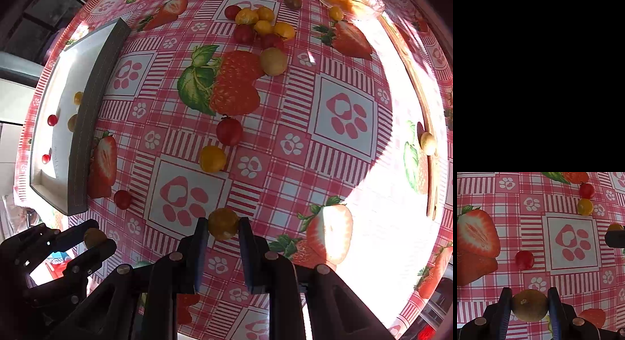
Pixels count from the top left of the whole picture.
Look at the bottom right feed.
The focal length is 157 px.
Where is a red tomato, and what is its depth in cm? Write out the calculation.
Pixel: (524, 259)
Edges: (514, 260), (534, 260)
Apparent span = 534 - 514 = 20 px
Real span ~ 2.0 cm
Distance from the camera = focal length * real span / apparent span = 157 * 2.0 / 20 = 15.7 cm
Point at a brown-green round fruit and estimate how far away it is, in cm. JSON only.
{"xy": [530, 305], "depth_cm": 10.4}
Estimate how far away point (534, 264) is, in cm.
17.1
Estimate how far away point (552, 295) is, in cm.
10.2
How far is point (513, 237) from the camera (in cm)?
17.1
